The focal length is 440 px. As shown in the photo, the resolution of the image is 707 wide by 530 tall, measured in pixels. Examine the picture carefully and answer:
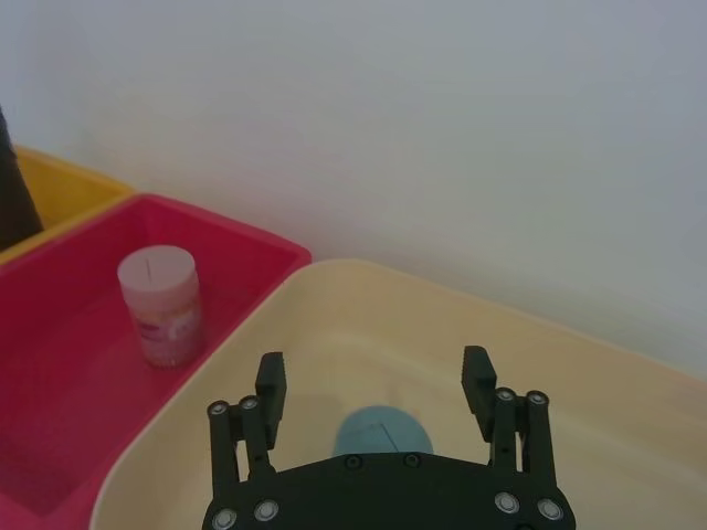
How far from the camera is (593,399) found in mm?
319

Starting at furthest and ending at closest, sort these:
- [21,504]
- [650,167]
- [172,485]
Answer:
1. [650,167]
2. [172,485]
3. [21,504]

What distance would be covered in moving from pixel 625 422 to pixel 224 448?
308 mm

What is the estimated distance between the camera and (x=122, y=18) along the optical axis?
0.381m

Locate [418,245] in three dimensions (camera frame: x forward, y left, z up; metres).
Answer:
(0.387, -0.057, 0.016)

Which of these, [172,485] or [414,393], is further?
[414,393]

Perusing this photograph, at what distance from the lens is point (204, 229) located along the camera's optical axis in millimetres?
376

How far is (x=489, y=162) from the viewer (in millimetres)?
324

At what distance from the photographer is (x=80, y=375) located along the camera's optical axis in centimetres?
31.5

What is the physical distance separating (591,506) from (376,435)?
149 mm

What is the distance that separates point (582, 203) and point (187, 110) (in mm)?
350

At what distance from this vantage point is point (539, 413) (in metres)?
0.140

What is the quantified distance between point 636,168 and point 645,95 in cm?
4.7

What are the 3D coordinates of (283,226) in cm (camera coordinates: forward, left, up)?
(43.8, 7.1, 3.7)

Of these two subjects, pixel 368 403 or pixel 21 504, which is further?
pixel 368 403

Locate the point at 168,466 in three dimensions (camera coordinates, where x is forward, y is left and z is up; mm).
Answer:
(233, 100, -109)

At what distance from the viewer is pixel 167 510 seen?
0.761 feet

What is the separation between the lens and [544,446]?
128mm

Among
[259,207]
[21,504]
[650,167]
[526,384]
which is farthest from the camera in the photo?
[259,207]

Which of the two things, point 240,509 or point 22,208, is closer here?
point 240,509

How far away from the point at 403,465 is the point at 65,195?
1.478ft

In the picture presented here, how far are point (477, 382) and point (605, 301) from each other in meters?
0.248

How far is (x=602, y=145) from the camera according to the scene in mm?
288
